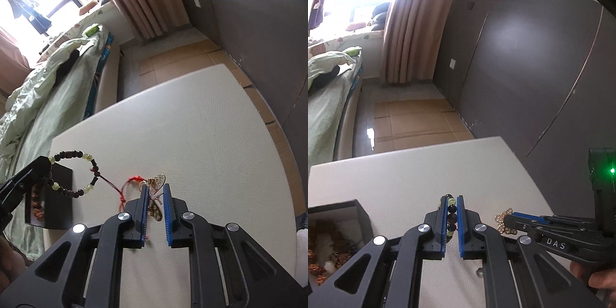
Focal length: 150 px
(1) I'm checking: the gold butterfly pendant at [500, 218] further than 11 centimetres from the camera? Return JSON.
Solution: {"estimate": true}
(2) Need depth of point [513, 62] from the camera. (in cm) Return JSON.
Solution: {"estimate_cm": 64.3}
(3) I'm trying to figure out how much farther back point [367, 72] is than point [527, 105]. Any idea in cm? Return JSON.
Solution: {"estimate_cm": 50.3}
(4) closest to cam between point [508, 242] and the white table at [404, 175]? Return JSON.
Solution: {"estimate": "point [508, 242]"}
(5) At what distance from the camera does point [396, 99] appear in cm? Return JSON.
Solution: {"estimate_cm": 118.3}
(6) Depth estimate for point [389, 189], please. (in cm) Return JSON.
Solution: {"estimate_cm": 20.0}
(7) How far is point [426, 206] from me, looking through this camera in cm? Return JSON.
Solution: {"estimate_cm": 20.2}
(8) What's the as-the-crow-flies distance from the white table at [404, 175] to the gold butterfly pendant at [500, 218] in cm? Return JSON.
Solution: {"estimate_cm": 16.4}
